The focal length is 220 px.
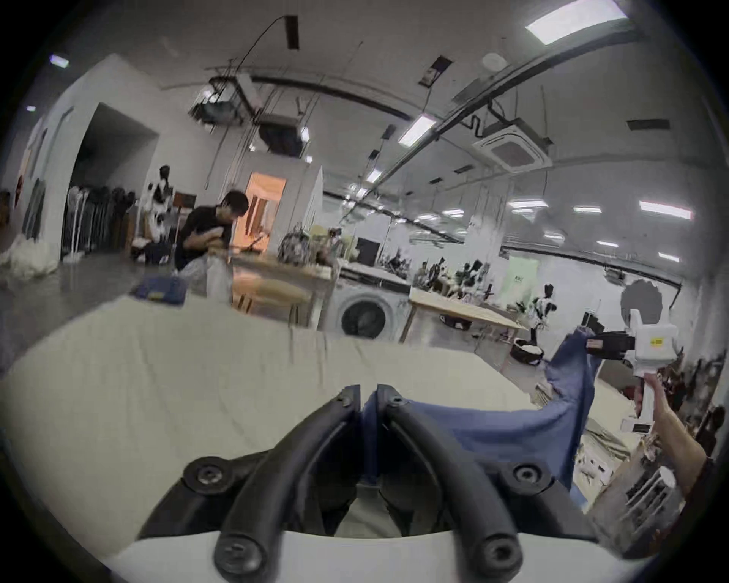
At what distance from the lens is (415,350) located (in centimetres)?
113.6

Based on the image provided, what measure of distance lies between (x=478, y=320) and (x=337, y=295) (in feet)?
4.40

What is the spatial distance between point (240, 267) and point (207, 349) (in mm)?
1107

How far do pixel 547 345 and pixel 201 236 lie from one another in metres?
5.54

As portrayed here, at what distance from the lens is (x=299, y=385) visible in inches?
23.62

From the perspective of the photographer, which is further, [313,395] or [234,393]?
[313,395]

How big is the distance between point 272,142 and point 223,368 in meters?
6.13

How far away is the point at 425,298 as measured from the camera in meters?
1.98

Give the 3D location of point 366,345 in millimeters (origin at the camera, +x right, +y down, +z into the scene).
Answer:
(6, 260, 1033)

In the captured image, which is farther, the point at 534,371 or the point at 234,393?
the point at 534,371

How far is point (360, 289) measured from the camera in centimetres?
158.6

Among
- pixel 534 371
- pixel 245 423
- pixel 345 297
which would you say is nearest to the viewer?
pixel 245 423

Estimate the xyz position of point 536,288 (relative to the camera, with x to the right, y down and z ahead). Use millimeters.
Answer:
(3770, -79, 3799)

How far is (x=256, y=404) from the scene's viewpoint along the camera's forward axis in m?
0.46

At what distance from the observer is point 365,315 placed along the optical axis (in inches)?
66.43

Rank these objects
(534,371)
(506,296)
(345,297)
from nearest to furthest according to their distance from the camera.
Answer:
(345,297), (534,371), (506,296)

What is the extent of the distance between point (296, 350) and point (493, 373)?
1.09m

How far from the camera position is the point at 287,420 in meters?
0.45

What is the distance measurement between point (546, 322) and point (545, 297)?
1.526 feet

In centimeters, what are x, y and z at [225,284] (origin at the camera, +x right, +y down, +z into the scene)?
(-104.8, -6.1, 141.0)

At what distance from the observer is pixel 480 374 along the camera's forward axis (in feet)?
3.33

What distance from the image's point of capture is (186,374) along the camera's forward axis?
427 millimetres

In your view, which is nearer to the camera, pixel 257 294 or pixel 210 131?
pixel 257 294
